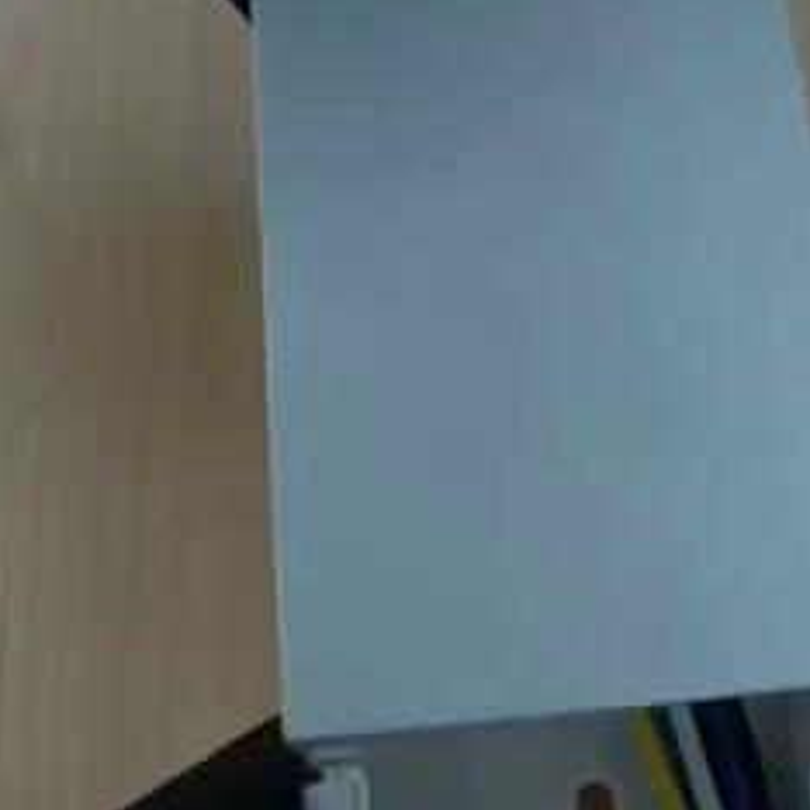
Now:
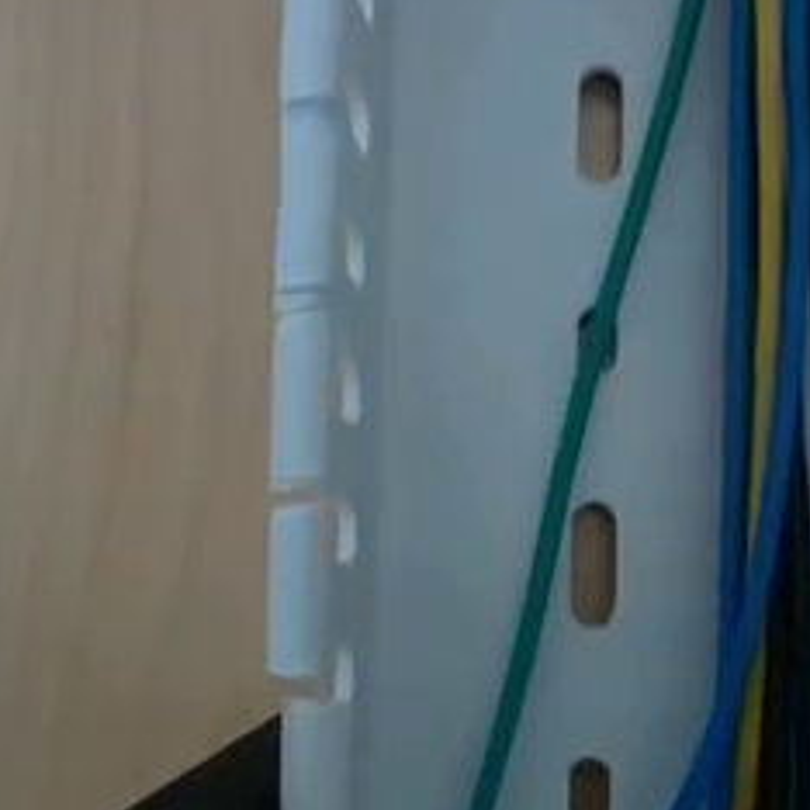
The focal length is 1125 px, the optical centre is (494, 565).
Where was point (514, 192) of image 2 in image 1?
out of view
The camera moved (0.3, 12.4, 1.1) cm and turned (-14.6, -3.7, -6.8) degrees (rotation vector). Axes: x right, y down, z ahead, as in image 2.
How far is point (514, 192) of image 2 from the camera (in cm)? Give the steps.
In image 1: out of view, so can't triangulate
Estimated depth ≈ 12.7 cm
